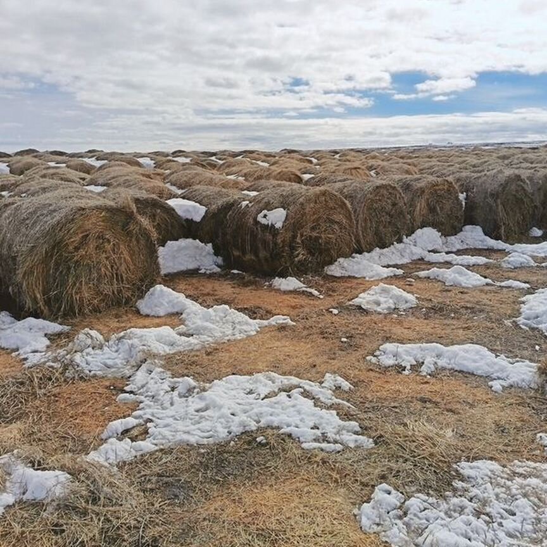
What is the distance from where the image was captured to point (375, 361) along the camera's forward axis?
564 cm

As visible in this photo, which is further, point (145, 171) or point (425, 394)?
point (145, 171)

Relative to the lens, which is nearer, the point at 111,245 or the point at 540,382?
the point at 540,382

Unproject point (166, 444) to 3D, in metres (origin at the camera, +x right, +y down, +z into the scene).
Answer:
(-0.81, 1.30, 4.04)

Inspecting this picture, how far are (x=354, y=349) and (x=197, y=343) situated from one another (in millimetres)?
1786

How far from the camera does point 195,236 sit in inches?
407

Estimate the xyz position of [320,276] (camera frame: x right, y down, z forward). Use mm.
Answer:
(826, 51, 9461)

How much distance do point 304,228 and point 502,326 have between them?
379 centimetres

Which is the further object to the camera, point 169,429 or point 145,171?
point 145,171

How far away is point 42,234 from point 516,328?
606 cm

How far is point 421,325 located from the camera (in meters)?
6.78

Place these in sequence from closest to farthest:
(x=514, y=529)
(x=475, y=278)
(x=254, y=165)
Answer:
(x=514, y=529) → (x=475, y=278) → (x=254, y=165)

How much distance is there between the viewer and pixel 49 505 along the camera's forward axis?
3262 millimetres

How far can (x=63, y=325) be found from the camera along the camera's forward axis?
267 inches

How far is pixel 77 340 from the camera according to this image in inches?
236

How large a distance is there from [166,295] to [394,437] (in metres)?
4.44

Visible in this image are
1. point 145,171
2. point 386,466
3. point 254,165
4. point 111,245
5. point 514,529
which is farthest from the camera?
point 254,165

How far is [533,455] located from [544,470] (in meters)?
0.22

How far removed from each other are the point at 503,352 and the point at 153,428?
12.6 ft

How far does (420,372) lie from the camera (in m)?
5.36

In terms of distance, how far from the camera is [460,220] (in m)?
13.0

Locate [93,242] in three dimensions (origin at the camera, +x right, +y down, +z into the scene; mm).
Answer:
(-2454, -418, 7262)

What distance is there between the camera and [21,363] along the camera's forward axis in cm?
567
